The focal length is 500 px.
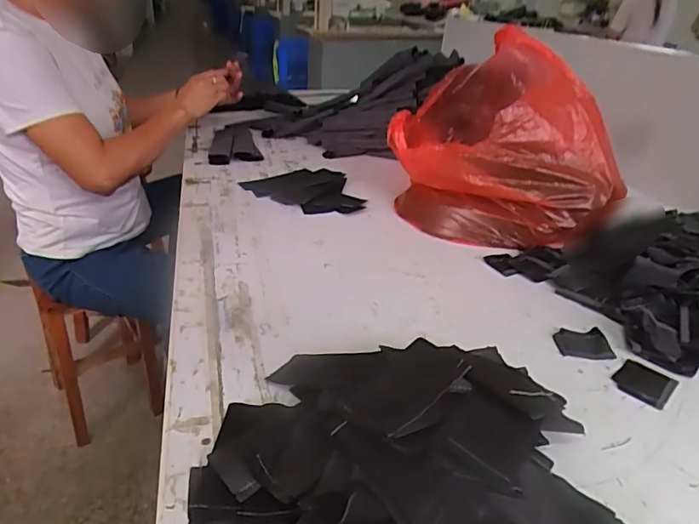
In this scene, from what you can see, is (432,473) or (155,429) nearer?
(432,473)

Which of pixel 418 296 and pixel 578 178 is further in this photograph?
pixel 578 178

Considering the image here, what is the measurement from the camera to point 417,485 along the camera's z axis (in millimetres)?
325

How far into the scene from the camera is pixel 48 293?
105.0cm

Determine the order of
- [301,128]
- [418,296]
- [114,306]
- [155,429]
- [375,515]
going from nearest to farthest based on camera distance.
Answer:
[375,515] < [418,296] < [114,306] < [301,128] < [155,429]

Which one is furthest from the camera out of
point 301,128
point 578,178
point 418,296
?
point 301,128

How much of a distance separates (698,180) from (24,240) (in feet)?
4.969

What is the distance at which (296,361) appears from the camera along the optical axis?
0.504 meters

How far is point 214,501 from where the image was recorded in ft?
1.167

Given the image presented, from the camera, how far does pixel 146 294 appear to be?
98.4 cm

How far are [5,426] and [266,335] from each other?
125.8 cm

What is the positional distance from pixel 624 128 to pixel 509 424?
1.079 m

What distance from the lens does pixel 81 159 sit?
2.871 ft

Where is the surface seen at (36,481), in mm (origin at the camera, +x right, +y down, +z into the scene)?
(-787, 552, 1191)

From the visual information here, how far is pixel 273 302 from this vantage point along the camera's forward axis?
0.619 meters

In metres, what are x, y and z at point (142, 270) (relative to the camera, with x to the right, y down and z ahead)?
(-0.429, 0.019, 1.001)

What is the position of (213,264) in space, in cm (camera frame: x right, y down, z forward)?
(-18.8, 0.3, 67.6)

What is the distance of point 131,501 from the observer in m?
1.155

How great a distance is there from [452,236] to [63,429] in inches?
47.58

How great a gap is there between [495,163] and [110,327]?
1.501 meters

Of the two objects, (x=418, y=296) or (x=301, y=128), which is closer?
(x=418, y=296)

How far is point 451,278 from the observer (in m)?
0.692

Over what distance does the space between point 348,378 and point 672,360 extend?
354mm
